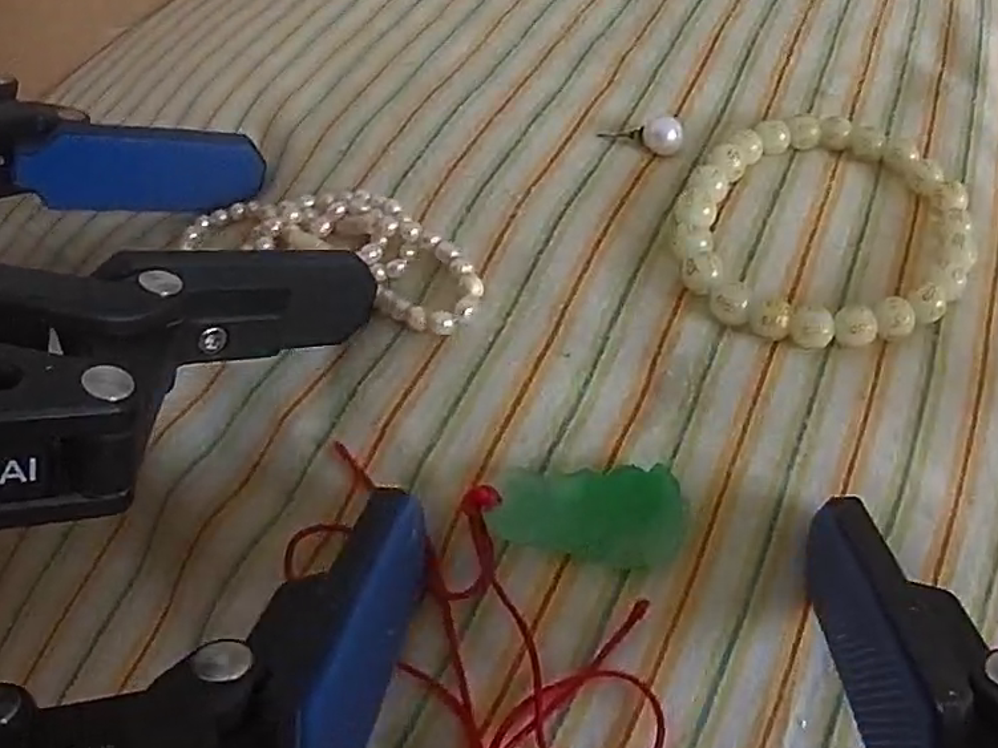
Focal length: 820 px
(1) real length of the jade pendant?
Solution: Approximately 31 millimetres.
